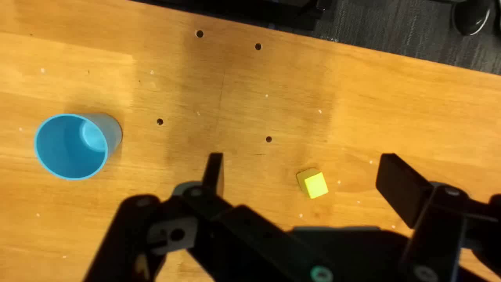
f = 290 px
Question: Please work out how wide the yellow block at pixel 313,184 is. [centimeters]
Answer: 3.9 centimeters

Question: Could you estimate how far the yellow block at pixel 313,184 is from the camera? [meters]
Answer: 0.430 meters

